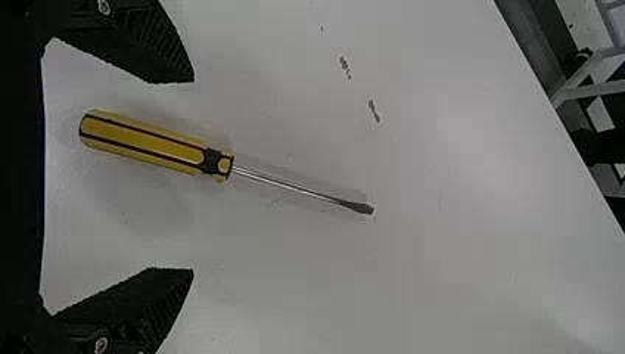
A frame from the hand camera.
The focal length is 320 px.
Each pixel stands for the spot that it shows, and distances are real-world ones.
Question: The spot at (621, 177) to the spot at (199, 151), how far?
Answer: 202.1cm

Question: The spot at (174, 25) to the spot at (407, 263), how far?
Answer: 22.7cm

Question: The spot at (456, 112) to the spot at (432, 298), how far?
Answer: 15.0cm

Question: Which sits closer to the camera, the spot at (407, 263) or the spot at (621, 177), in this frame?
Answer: The spot at (407, 263) is closer.

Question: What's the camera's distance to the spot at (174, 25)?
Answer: That's 18.5cm.

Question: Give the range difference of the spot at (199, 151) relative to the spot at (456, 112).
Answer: -7.3cm.

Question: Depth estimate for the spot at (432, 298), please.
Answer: The spot at (432, 298) sits about 25.7cm away.

